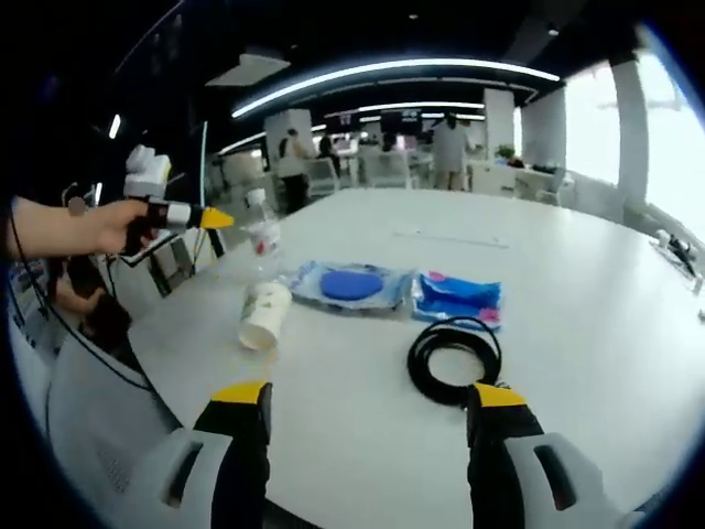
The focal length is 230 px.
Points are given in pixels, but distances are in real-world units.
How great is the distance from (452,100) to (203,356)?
6.235 metres

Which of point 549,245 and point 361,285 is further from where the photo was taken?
point 549,245

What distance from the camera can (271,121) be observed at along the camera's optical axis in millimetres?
4008

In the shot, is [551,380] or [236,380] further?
[236,380]

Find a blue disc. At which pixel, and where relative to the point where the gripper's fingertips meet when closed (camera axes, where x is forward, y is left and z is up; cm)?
(349, 287), offset (24.5, 3.4, 3.5)

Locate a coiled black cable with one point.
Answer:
(454, 359)

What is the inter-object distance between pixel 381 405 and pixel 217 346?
0.829 feet

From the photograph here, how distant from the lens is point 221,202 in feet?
13.745

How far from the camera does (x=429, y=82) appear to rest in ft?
12.527

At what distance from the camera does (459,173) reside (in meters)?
2.511

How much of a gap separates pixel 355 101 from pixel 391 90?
911mm

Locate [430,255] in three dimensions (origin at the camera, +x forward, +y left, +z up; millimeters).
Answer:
(468, -136, 40)

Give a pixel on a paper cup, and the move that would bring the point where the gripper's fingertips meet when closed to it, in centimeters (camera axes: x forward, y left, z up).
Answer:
(264,315), offset (14.0, 13.5, 0.4)

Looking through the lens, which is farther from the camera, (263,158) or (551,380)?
(263,158)

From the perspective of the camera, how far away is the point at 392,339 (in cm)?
28.3

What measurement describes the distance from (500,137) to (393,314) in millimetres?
5871

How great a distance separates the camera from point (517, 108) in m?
3.741

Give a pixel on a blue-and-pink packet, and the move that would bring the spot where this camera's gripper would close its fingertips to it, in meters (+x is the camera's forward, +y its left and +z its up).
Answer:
[458, 299], offset (0.182, -0.123, 0.020)

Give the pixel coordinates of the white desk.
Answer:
(574, 299)

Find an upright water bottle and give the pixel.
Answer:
[262,235]

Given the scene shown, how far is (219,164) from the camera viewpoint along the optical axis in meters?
3.992

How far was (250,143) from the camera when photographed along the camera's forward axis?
426.0 cm

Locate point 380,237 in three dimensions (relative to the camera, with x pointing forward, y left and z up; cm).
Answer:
(56.6, -4.0, 9.1)
